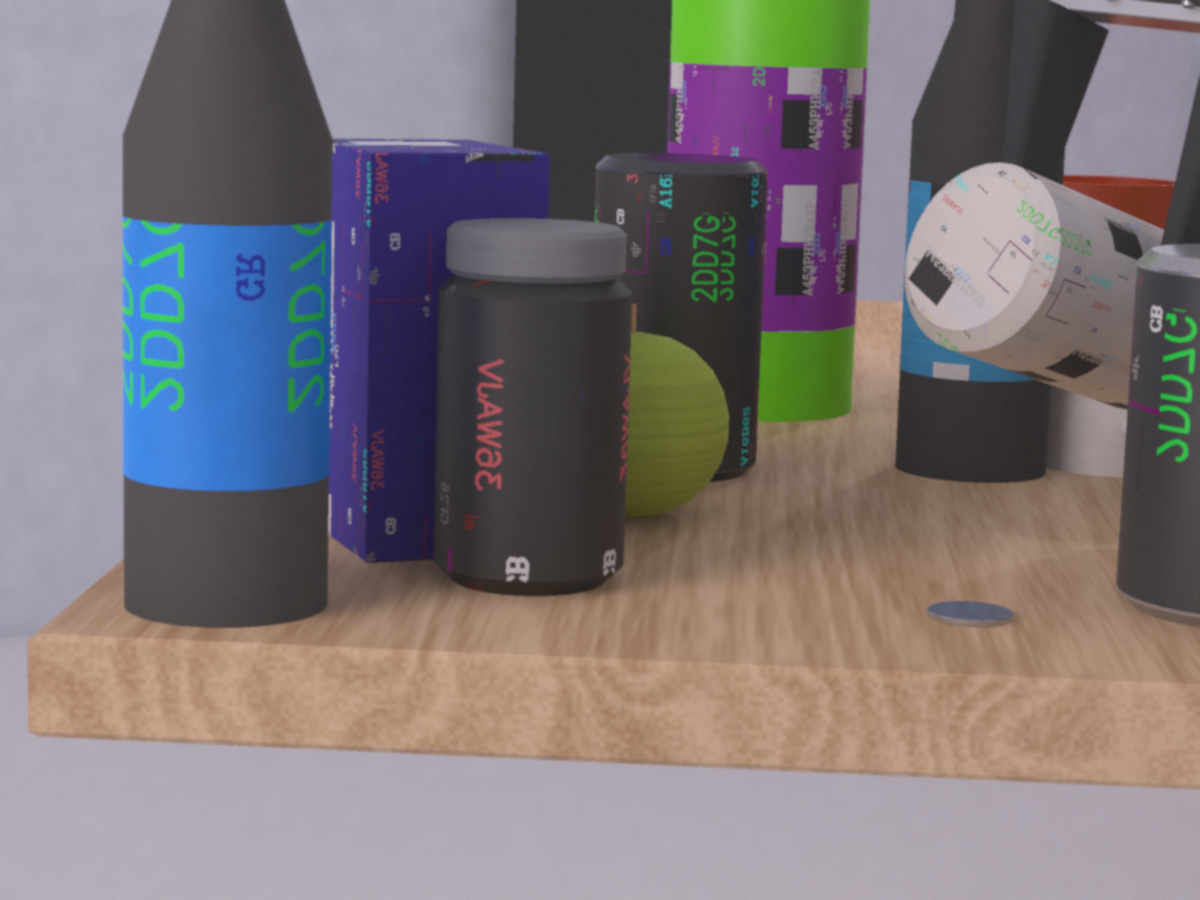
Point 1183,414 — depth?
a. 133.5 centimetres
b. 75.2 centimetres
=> b
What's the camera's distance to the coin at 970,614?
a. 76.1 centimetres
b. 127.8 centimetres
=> a
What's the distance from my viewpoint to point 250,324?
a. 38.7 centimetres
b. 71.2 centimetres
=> b
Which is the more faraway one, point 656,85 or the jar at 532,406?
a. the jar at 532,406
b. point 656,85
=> b
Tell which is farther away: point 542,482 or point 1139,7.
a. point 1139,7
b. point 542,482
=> a
